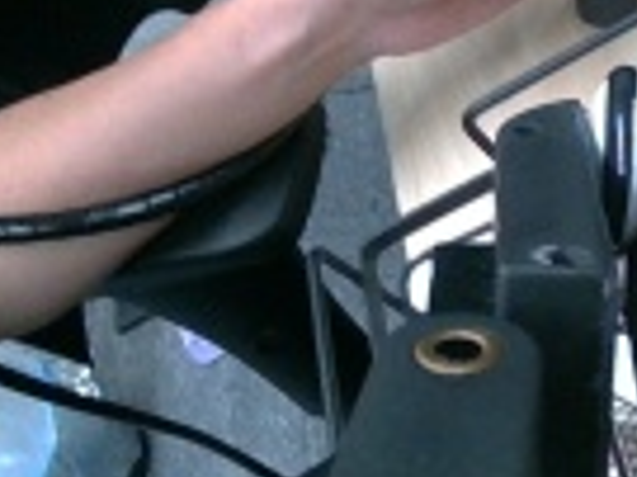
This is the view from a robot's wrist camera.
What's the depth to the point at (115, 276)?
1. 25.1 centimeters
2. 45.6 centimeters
2.
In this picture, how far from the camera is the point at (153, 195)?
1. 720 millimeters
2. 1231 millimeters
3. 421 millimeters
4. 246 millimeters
3.
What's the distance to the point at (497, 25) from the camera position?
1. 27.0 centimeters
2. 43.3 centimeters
2.
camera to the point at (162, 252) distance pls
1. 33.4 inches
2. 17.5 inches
2.
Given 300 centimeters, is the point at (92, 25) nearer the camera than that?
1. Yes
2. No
1.
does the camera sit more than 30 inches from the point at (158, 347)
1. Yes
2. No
1.
